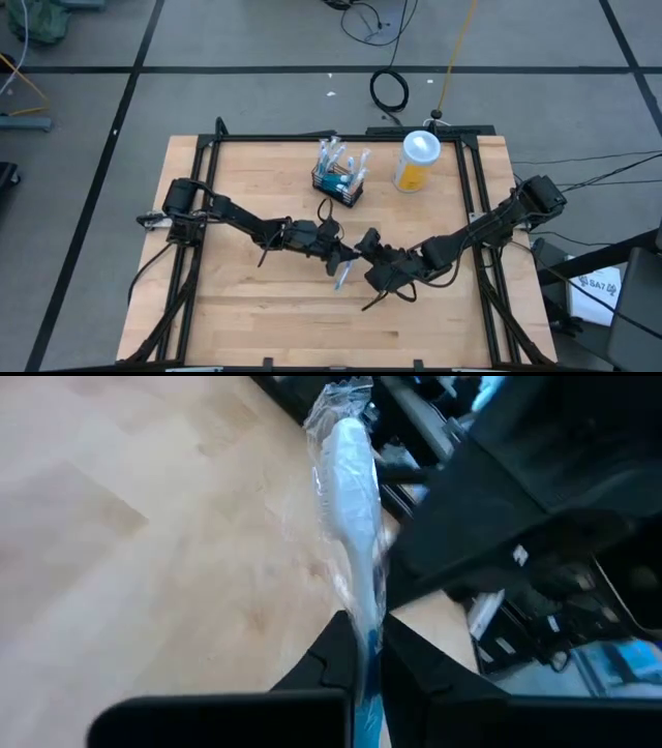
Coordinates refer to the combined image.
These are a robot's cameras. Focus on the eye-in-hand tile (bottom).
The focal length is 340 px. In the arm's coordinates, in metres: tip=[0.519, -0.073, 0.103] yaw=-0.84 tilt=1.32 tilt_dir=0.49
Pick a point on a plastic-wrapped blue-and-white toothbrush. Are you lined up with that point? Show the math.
Plastic-wrapped blue-and-white toothbrush: pixel (352, 500)
Spot straight below the gripper: (209, 724)
Error right in the image ≈ -0.031 m (measured in the arm's xy plane; from this camera angle, the point appears right of the landing spot)
Error up in the image ≈ 0.010 m
Image right, in the arm's axes = (cos(yaw), sin(yaw)) = (cos(-0.84), sin(-0.84)) = (0.667, -0.745)
Image up, in the arm's axes = (-sin(yaw), cos(yaw)) = (0.745, 0.667)
Move = error right × image right + error up × image up = -0.031 × (0.667, -0.745) + 0.010 × (0.745, 0.667) = (-0.013, 0.030) m
Goal = tip + move = (0.519, -0.073) + (-0.013, 0.030) = (0.506, -0.043) m
Distance to move = √((-0.013)² + 0.030²) = 0.033 m
Lined up (within 0.02 m)? 0.033 ≥ 0.02, so no
